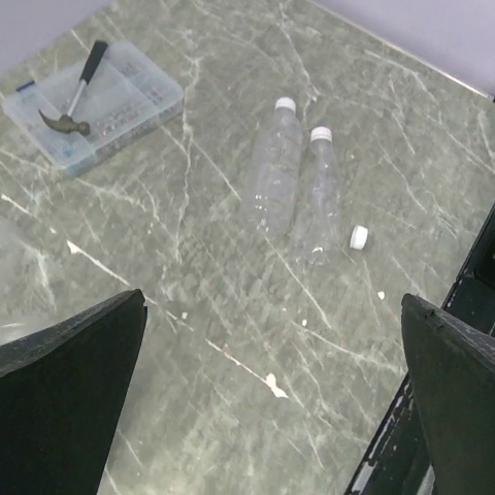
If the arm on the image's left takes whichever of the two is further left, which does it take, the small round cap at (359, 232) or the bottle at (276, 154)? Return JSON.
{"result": "the bottle"}
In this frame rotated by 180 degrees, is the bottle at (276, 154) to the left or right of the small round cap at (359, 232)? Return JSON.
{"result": "right"}
